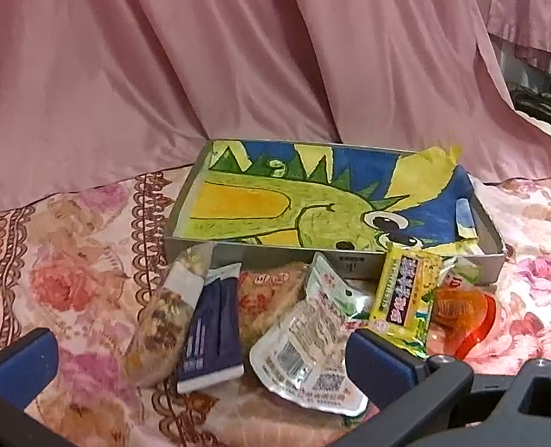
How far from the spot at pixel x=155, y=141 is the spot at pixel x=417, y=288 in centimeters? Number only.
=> 46.4
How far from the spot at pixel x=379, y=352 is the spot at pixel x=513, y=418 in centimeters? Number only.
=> 5.0
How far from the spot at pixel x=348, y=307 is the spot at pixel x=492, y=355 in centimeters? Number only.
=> 14.5
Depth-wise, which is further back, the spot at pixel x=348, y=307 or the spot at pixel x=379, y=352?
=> spot at pixel x=348, y=307
